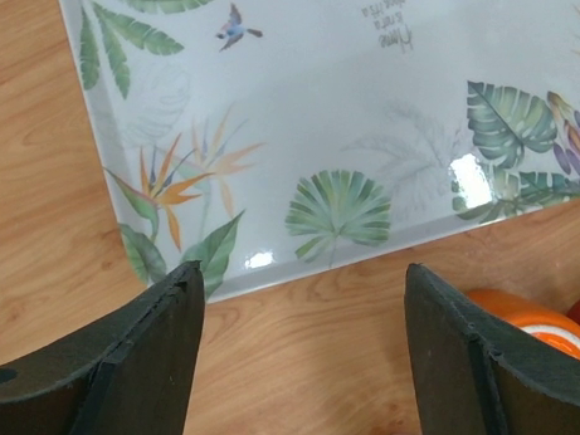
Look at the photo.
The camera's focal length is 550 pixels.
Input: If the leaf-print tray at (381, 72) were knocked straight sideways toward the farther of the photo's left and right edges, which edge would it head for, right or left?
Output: Left.
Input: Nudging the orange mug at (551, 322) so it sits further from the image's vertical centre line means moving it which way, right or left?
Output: Right.
